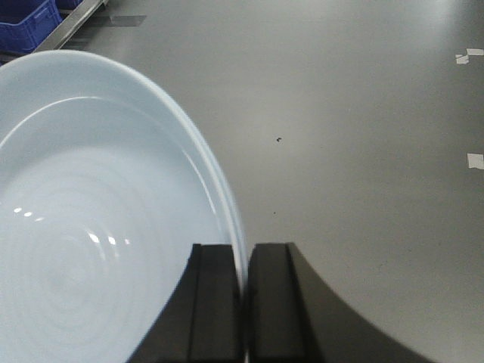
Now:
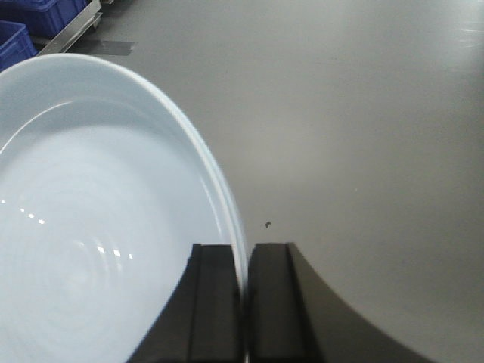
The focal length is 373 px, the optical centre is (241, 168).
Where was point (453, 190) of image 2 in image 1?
[429, 132]
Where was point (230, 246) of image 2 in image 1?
on the gripper
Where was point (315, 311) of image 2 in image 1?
on the gripper
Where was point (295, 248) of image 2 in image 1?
on the gripper
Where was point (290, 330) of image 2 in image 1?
on the gripper
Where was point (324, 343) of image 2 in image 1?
on the gripper
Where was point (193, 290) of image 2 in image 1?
on the gripper
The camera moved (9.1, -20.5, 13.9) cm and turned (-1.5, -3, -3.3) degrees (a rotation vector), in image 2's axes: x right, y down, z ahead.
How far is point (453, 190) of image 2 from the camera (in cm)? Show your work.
Match in image 1: (429, 132)
Lens distortion: small
Without the rotation = (429, 132) rotated by (1.5, 3, 3.3) degrees = (457, 133)
Parallax in y = 133 - 190 = -57 px
Pixels from centre = 133 - 168 = -35 px
Depth = (focal length · move down - pixels from centre · move ahead) / parallax = (373 · (-20.5) - (-35) · 13.9) / (-57) = (-7646.5 - (-486.5)) / (-57) = -7160 / (-57) = 125.6 cm
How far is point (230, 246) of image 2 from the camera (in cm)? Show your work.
Match in image 1: it moves with the camera, so can't triangulate
Depth ≈ 10.7 cm
